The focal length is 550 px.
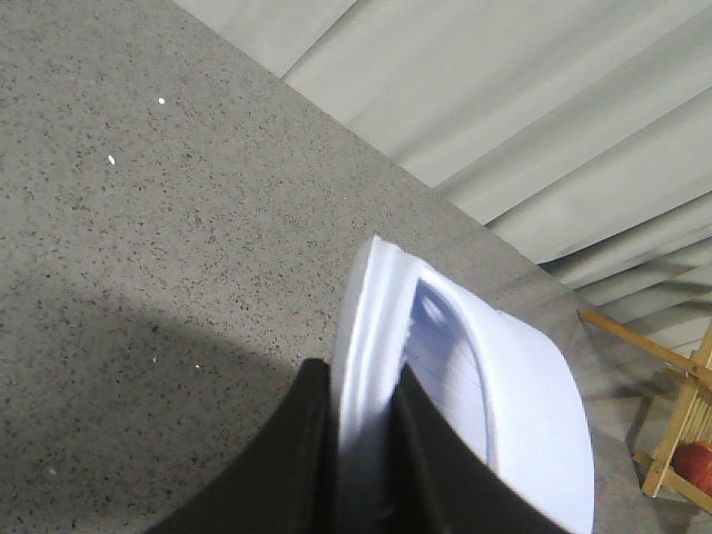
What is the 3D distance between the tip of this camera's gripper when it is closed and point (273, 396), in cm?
25.6

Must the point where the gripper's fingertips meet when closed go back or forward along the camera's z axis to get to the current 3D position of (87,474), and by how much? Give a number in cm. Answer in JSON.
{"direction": "forward", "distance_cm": 14.0}

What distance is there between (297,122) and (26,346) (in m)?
0.328

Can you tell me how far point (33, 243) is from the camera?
28.4cm

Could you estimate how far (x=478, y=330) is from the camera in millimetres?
132

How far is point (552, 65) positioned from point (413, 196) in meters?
0.202

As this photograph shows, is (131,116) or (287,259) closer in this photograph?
(131,116)

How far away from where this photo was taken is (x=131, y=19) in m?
0.413

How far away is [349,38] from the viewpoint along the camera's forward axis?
1.670 ft

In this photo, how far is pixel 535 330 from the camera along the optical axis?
0.165m

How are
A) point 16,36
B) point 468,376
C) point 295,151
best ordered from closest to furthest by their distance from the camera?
point 468,376, point 16,36, point 295,151

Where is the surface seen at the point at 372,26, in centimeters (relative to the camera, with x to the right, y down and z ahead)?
(1.4, -19.8, 49.9)

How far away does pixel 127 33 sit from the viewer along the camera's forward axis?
1.320ft

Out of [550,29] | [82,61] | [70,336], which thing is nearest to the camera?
[70,336]

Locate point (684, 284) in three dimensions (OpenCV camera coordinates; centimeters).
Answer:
(60.0, 7.2, 101.2)

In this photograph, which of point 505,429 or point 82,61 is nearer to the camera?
point 505,429

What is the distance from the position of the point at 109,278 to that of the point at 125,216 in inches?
1.73

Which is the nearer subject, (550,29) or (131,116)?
(131,116)

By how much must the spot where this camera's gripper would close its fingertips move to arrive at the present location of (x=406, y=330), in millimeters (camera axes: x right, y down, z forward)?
(11, -15, 0)

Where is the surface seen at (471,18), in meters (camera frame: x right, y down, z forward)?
(0.105, -0.208, 0.507)

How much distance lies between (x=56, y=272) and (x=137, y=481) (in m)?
0.113

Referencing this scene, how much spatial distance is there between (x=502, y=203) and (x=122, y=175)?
526 mm

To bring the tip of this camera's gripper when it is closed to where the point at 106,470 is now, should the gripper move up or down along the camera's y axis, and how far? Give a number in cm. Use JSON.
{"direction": "down", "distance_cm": 7.4}

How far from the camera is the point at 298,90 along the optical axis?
0.552 meters

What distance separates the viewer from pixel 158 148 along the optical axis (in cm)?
37.7

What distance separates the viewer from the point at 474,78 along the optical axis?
596 mm

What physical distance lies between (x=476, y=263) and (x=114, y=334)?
1.636ft
